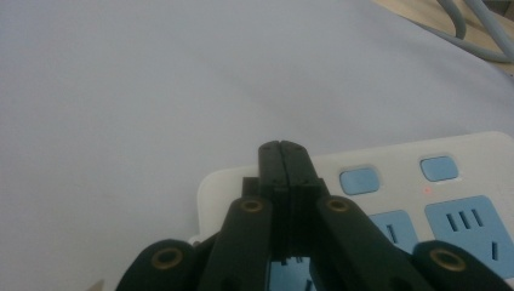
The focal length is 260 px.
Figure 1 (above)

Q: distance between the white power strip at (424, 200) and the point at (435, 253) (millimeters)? approximately 76 mm
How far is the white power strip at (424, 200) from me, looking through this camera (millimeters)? approximately 120 mm
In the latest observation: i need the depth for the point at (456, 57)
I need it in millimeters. approximately 199 mm
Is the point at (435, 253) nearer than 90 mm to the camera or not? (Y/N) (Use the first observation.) Y
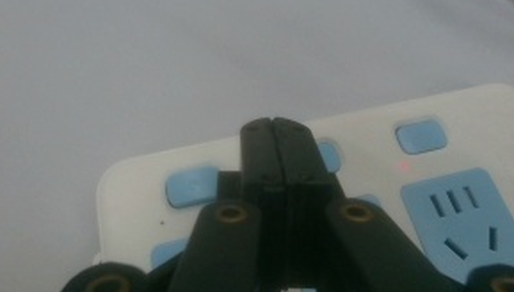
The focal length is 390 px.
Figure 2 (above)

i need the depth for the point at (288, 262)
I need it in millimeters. approximately 82 mm
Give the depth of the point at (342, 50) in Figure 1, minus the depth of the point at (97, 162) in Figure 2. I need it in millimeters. 34 mm
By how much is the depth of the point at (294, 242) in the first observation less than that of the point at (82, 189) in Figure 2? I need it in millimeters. 75 mm
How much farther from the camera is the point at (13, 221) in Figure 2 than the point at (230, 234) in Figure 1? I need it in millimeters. 87 mm
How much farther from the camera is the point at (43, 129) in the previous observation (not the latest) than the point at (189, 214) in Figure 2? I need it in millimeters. 28 mm
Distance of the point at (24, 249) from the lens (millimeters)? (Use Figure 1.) approximately 128 mm
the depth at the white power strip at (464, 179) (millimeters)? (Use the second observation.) approximately 138 mm
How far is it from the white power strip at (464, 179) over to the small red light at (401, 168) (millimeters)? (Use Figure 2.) approximately 22 mm
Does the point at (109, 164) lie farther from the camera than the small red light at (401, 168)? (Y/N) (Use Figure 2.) Y
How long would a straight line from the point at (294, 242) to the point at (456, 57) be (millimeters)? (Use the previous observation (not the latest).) approximately 208 mm
